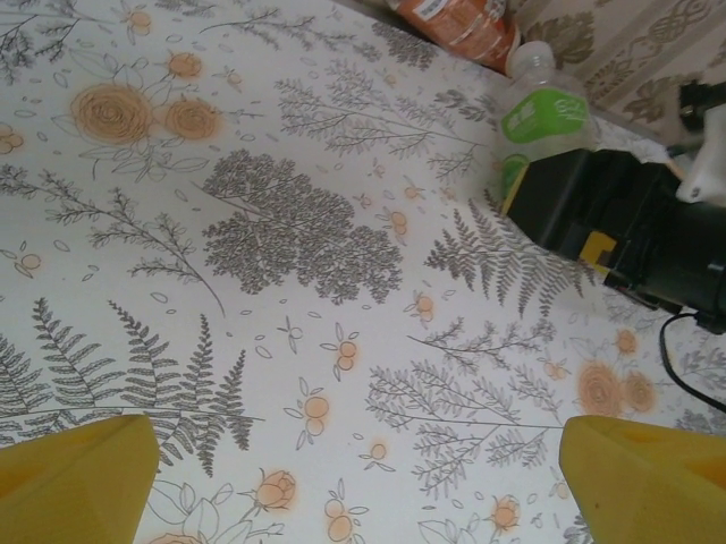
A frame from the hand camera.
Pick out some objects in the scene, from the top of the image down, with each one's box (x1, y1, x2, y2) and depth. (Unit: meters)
- orange snack bag: [389, 0, 521, 74], 0.335 m
- clear plastic bottle: [499, 42, 594, 199], 0.319 m

